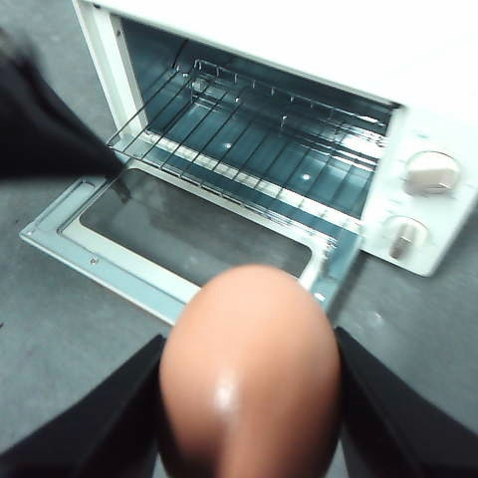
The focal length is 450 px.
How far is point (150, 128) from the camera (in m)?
0.493
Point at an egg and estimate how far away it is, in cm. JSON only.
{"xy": [249, 373], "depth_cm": 8.7}
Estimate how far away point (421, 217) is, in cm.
36.0
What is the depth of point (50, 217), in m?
0.497
